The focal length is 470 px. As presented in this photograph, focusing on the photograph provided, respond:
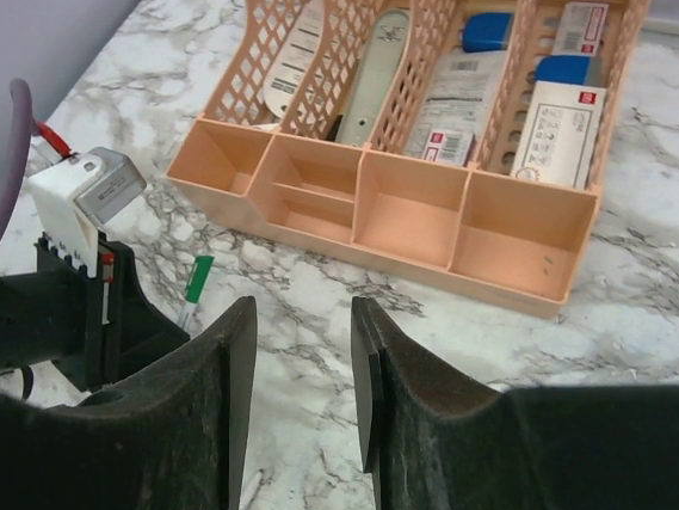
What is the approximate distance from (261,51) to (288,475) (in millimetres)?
390

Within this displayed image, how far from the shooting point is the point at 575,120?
14.97 inches

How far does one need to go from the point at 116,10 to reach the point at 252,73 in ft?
1.163

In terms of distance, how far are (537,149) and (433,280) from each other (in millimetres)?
133

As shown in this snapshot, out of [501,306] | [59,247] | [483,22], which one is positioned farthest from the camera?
[483,22]

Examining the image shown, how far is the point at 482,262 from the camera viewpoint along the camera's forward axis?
39.1cm

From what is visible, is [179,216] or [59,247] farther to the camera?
[179,216]

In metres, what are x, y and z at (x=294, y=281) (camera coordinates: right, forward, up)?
(-0.041, 0.425, -0.024)

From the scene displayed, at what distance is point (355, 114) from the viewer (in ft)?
1.418

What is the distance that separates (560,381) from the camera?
1.135ft

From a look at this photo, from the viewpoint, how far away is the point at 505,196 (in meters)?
0.341

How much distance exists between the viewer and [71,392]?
1.423ft

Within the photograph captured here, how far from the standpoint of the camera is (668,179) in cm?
38.5

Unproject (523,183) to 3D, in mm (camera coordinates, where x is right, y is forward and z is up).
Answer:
(124, 319, 48)

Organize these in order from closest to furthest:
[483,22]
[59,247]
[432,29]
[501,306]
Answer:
[59,247], [501,306], [432,29], [483,22]

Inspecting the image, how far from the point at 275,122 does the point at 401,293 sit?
0.769 ft

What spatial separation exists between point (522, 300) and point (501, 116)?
173mm

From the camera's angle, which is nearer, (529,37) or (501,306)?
(501,306)

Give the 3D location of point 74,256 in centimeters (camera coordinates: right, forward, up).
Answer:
(-16.2, 28.1, -0.1)

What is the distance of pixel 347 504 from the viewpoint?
345 mm

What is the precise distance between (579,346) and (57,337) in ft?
1.165

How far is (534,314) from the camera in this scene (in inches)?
14.34

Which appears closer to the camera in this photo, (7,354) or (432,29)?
(7,354)
